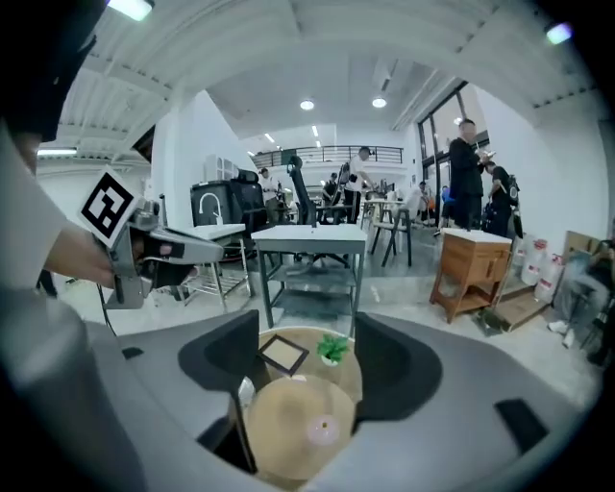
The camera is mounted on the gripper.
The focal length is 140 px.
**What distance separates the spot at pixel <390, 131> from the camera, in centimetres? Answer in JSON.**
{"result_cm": 504.4}

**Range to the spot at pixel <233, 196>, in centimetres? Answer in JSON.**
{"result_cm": 165.2}

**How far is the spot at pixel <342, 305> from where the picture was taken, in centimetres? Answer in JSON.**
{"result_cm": 108.2}

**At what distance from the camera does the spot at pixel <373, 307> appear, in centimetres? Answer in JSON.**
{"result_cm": 127.8}

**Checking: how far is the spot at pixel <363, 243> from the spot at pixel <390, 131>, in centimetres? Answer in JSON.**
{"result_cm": 745.5}

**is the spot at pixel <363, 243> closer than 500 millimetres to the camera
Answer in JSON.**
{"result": false}

